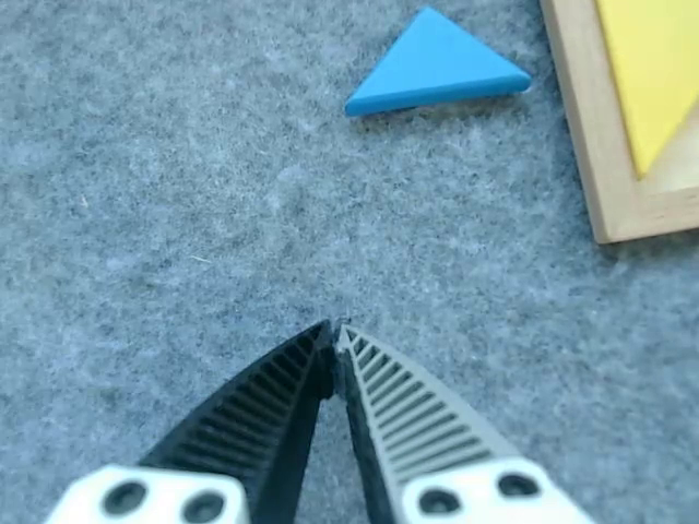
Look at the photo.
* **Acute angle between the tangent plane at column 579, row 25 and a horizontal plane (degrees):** 2 deg
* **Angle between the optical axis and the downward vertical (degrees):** 8 deg
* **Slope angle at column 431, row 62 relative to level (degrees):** 1 deg
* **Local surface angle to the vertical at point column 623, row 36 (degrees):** 89 deg
